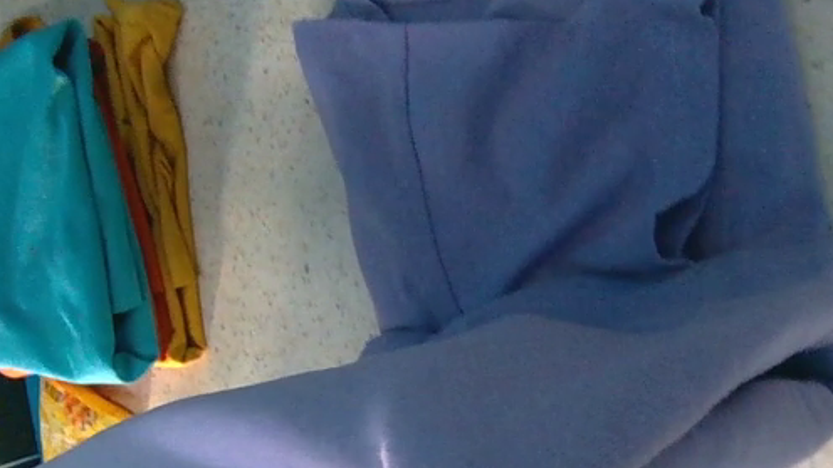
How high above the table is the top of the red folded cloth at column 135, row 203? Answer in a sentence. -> Measured up from the table, the highest point of the red folded cloth at column 135, row 203 is at 1.4 inches.
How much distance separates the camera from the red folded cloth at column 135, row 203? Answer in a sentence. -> The depth at the red folded cloth at column 135, row 203 is 15.7 inches.
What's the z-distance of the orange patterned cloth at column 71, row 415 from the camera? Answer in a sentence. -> The camera sees the orange patterned cloth at column 71, row 415 at a depth of 20.2 inches.
